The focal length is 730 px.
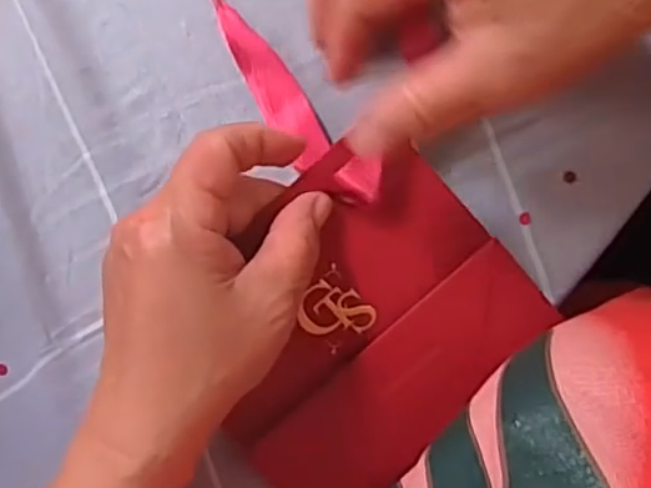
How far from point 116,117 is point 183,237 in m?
0.10

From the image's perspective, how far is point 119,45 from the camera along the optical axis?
0.32 meters

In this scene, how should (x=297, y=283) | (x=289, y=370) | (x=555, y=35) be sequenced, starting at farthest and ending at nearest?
(x=289, y=370), (x=297, y=283), (x=555, y=35)

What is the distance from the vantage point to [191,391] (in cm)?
24.1

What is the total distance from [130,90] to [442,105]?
0.14m

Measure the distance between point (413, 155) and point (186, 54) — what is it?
4.28 inches

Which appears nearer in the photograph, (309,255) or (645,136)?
(309,255)

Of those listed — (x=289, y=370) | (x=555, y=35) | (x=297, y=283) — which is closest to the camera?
(x=555, y=35)

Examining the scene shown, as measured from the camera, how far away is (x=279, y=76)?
0.31m

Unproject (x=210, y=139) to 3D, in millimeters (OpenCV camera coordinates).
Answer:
(-41, -37, 261)

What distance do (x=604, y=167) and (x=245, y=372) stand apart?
176 mm

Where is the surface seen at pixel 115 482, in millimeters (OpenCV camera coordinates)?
(-73, 83, 247)

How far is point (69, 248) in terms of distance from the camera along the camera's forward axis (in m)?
0.32

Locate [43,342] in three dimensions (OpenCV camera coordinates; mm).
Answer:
(-127, 44, 320)

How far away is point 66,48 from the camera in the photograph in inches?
12.39

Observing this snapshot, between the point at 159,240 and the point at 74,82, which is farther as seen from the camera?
the point at 74,82

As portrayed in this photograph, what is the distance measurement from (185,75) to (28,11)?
7.3cm

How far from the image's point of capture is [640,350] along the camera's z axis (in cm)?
24.9

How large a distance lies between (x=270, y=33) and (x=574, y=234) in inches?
6.16

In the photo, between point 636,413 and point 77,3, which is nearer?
point 636,413

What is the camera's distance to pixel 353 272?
0.30 meters

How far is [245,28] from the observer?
0.31 meters

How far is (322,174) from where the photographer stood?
28.8 cm
